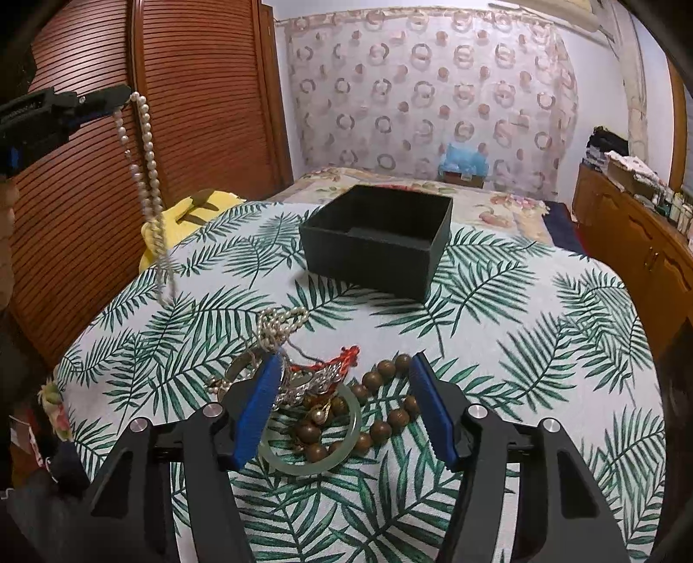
Q1. Under 1 m from the camera, the point at (381,106)? (yes/no)
A1. No

Q2. Under 0.1 m from the camera, the point at (315,240)? (yes/no)
A2. No

Q3. Under 0.5 m from the camera, the point at (429,266)? (yes/no)
A3. Yes

Q4. Under 0.47 m from the camera, the point at (459,215)? (yes/no)
A4. No

Q5. Under 0.5 m from the camera, the point at (243,127)? (yes/no)
A5. No

Q6. Under 0.4 m from the camera, the point at (430,359)? (yes/no)
A6. Yes

